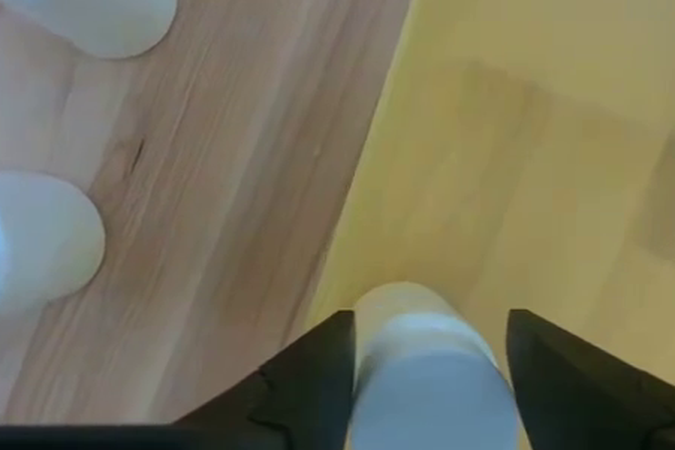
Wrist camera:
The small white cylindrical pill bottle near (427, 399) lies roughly twenty millimetres from the fingertips.
